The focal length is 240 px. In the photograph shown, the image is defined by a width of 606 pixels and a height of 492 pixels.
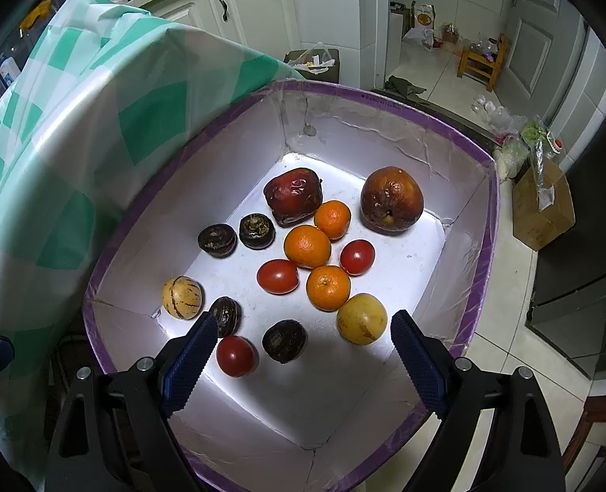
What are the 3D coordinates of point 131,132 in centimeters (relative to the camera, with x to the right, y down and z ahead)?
(-12.9, -8.5, 13.3)

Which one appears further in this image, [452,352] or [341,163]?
[341,163]

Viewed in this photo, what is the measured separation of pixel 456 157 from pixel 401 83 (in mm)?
1412

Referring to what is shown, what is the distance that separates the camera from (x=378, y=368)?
0.206 metres

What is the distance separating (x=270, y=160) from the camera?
315mm

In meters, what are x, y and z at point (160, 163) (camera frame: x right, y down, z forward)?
(-0.131, -0.077, 0.186)

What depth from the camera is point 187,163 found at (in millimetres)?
209

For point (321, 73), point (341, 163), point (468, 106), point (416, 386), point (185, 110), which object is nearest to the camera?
point (416, 386)

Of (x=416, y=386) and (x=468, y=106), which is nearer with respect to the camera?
(x=416, y=386)

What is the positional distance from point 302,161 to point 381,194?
142 mm

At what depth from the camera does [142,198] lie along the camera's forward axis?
0.184 m

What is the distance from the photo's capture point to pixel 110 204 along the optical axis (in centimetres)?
15.7

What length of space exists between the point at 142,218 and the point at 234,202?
0.420 feet

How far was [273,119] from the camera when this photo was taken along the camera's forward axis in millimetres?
270

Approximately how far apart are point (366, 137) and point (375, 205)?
8.5 centimetres

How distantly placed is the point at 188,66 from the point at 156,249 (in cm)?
18.0

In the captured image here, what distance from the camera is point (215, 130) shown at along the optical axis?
216 mm

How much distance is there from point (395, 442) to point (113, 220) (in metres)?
0.265

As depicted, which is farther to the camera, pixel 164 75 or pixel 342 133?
pixel 342 133

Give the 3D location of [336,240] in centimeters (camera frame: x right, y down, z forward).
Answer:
(3.8, -0.6, 27.0)

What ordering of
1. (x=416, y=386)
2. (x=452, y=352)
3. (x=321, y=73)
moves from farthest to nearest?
(x=321, y=73)
(x=452, y=352)
(x=416, y=386)

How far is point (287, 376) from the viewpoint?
8.43 inches

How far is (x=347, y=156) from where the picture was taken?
0.290m
